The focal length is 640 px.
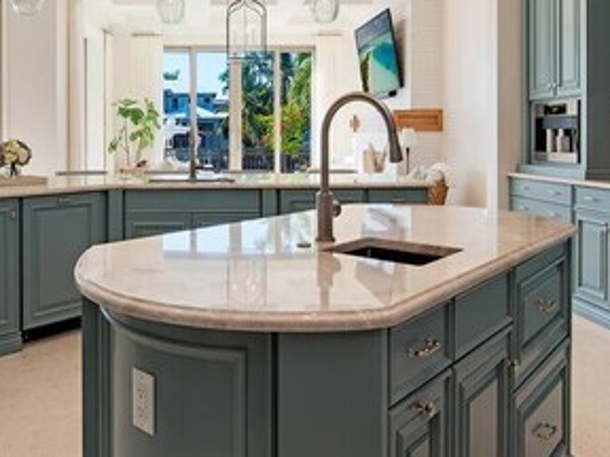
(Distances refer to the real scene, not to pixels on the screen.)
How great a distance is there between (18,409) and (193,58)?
8.29 meters

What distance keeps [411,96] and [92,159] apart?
14.8 feet

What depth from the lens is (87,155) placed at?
8470mm

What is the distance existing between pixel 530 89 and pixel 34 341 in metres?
3.90

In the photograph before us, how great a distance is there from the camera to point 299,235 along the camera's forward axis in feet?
6.76

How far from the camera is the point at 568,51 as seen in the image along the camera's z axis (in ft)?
14.9

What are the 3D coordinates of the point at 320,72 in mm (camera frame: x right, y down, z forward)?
(221, -2559, 10368)

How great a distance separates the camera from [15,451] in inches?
96.1

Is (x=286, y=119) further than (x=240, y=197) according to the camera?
Yes

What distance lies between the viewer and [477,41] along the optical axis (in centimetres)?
625

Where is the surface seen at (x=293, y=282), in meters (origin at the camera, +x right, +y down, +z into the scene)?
(-0.03, 0.11, 1.42)

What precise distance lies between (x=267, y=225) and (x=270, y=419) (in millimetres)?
1102

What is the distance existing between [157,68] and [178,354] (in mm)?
9369

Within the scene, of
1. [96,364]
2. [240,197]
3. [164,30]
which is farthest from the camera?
[164,30]

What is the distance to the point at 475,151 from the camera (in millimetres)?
6475

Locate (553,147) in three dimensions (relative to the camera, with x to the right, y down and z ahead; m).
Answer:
(1.75, -0.62, 4.94)

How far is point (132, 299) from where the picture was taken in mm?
1231

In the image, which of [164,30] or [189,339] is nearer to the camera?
[189,339]

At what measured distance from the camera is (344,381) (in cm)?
122

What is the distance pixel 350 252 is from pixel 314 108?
8.76 metres

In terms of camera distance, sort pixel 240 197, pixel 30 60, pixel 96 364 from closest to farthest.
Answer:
pixel 96 364 < pixel 240 197 < pixel 30 60

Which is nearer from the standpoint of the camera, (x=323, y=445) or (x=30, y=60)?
(x=323, y=445)

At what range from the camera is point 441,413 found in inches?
57.4
